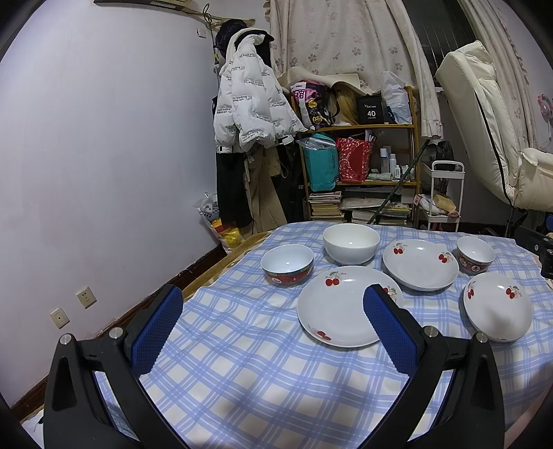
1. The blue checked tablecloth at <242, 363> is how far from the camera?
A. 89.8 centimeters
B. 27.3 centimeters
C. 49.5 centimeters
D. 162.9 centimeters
B
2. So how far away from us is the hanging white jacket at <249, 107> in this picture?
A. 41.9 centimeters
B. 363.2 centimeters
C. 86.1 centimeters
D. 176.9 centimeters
C
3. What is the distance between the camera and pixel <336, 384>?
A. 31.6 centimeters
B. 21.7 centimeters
B
